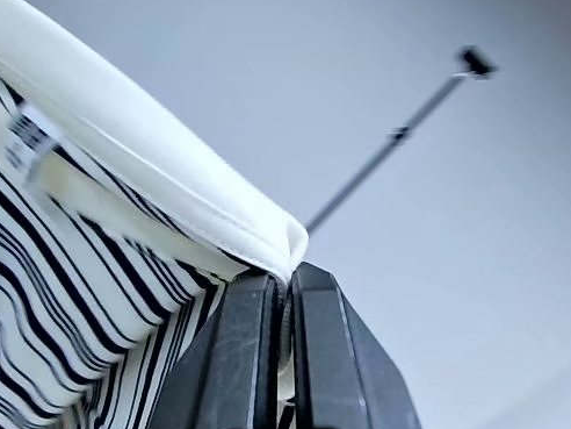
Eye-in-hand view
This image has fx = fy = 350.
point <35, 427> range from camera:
147 mm
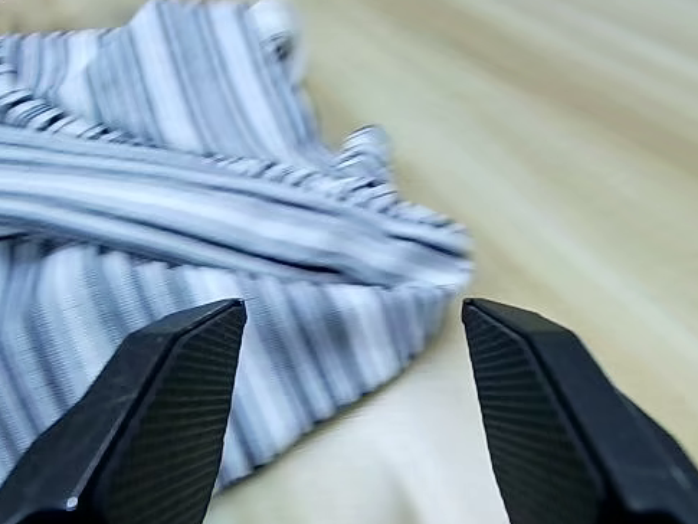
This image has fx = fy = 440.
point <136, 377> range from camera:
63 mm
